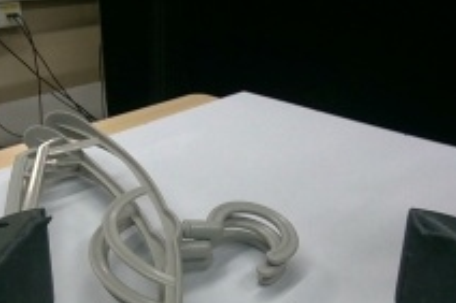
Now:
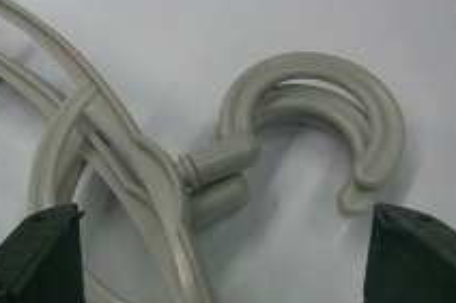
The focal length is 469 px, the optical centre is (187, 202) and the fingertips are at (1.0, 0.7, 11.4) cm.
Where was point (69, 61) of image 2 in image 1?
[142, 177]
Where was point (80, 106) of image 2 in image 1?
[138, 194]
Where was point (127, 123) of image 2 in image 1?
[164, 205]
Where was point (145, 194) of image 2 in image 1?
[161, 238]
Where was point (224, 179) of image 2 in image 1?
[202, 239]
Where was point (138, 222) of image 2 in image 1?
[153, 251]
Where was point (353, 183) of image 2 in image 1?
[266, 262]
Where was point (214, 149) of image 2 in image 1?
[201, 222]
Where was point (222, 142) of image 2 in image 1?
[206, 221]
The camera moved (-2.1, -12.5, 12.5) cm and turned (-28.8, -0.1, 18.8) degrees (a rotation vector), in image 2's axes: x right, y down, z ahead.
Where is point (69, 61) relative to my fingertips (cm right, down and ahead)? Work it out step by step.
Match in image 1: (142, 177)
Lens distortion: small
Corrected for the turn = (142, 177) rotated by (28.8, 0.1, -18.8) degrees = (86, -64)
Parallax in y = -64 − 61 = -125 px
Pixels from centre = -64 − 202 = -266 px
Depth = (focal length × move down − pixels from centre × move ahead) / parallax = (469 × (-12.5) − (-266) × 12.5) / (-125) = (-5862.5 − (-3325)) / (-125) = -2537.5 / (-125) = 20.3 cm
Right of the camera = (x − centre x) × depth / focal length = (69 − 187) × 20.3 / 469 = -5.1 cm
Down from the camera = (y − centre y) × depth / focal length = (61 − 202) × 20.3 / 469 = -6.1 cm
From the fingertips = (right, down, depth) − fingertips = (-5.1, -6.1, 20.3) − (1.0, 0.7, 11.4) = (-6.1, -6.8, 8.9) cm
Would the fingertips close on that exact spot? no
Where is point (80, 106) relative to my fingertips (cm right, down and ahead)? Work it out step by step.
Match in image 1: (138, 194)
Lens distortion: small
Corrected for the turn = (138, 194) rotated by (28.8, 0.1, -18.8) degrees = (89, -41)
Parallax in y = -41 − 106 = -147 px
Pixels from centre = -41 − 202 = -243 px
Depth = (focal length × move down − pixels from centre × move ahead) / parallax = (469 × (-12.5) − (-243) × 12.5) / (-147) = (-5862.5 − (-3037.5)) / (-147) = -2825 / (-147) = 19.2 cm
Right of the camera = (x − centre x) × depth / focal length = (80 − 187) × 19.2 / 469 = -4.4 cm
Down from the camera = (y − centre y) × depth / focal length = (106 − 202) × 19.2 / 469 = -3.9 cm
From the fingertips = (right, down, depth) − fingertips = (-4.4, -3.9, 19.2) − (1.0, 0.7, 11.4) = (-5.4, -4.6, 7.8) cm
Would the fingertips close on that exact spot? no
